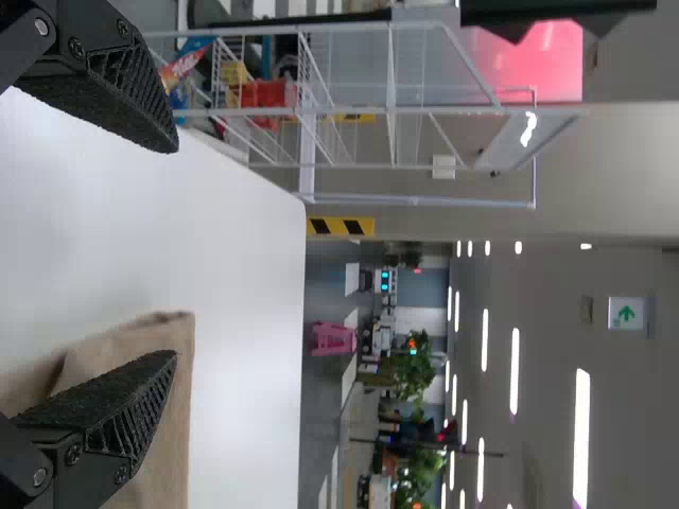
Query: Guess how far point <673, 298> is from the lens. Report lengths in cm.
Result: It's about 265.7 centimetres away.
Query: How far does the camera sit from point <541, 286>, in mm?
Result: It's about 5238 millimetres away.
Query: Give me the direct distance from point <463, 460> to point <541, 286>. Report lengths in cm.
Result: They're about 611.8 centimetres apart.
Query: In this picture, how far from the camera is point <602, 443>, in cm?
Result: About 353.5 centimetres.
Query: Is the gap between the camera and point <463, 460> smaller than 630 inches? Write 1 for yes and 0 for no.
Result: 1
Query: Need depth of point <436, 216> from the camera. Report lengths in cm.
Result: The camera is 221.5 centimetres from point <436, 216>.
